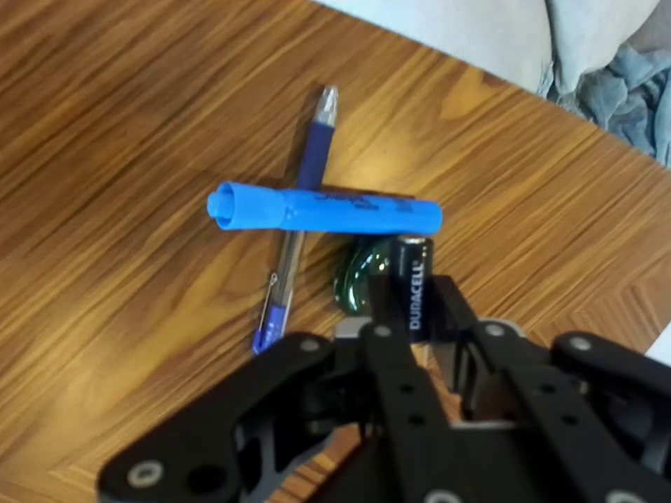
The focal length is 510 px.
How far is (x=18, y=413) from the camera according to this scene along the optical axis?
0.206 metres

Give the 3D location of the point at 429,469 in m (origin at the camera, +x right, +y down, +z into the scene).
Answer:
(0.014, 0.032, 0.075)

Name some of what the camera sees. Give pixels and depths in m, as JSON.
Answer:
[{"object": "pen", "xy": [314, 153], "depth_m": 0.234}, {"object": "dark battery", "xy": [415, 262], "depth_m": 0.160}, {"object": "desk", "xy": [112, 174], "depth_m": 0.199}]

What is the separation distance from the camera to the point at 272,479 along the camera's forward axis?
106 millimetres

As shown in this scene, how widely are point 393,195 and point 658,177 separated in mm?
231

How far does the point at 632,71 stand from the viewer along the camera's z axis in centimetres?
104.6

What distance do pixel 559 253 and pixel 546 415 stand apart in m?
0.283

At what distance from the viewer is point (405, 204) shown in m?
0.252

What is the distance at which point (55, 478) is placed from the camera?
0.726 feet

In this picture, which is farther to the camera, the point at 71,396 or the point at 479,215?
the point at 479,215

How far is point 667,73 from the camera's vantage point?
3.678 ft

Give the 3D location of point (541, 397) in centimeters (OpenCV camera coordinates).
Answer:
(3.7, 2.7, 9.5)

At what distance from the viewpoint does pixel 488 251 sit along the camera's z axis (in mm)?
315

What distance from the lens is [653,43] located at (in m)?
1.137

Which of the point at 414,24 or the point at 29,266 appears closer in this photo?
the point at 29,266

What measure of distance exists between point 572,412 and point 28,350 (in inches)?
7.82

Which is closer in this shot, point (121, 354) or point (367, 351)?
point (367, 351)

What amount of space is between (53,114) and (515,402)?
0.591 feet
